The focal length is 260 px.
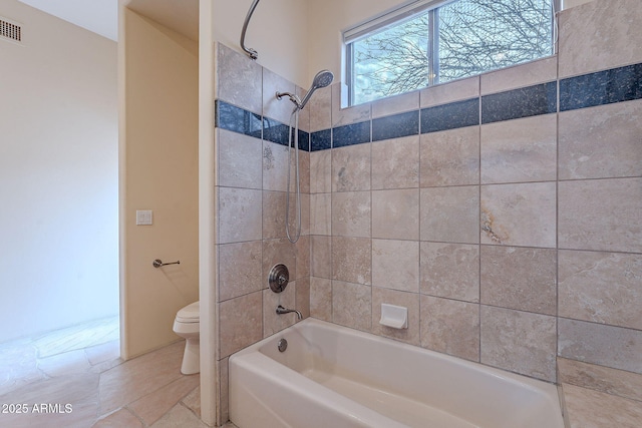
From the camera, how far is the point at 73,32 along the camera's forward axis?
2.60 metres

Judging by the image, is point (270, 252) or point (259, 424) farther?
point (270, 252)

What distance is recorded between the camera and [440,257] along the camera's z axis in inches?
55.6

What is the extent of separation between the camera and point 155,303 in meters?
2.15

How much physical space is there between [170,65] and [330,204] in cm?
191

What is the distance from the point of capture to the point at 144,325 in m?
2.07

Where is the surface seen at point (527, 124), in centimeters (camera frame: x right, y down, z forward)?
(95, -41, 121)

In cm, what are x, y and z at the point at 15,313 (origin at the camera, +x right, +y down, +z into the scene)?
(-266, 87, 227)

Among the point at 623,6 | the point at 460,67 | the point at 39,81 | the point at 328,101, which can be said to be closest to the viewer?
the point at 623,6

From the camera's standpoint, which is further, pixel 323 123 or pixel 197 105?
pixel 197 105

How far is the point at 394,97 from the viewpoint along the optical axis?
5.13 ft

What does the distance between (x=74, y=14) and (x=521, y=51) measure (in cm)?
368

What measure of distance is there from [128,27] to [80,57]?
3.88ft

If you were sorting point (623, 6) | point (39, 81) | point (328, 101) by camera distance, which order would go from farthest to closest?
point (39, 81)
point (328, 101)
point (623, 6)

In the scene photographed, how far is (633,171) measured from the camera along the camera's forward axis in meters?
1.02

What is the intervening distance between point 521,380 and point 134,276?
8.21 ft

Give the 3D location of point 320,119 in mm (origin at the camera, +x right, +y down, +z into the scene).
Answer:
(-4, -676, 1868)

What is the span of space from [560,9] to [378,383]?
214 cm

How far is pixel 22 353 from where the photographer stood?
6.72ft

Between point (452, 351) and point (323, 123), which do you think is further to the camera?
point (323, 123)

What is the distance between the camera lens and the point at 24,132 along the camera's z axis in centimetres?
233

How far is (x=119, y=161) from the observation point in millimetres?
1989

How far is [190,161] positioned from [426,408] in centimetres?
257
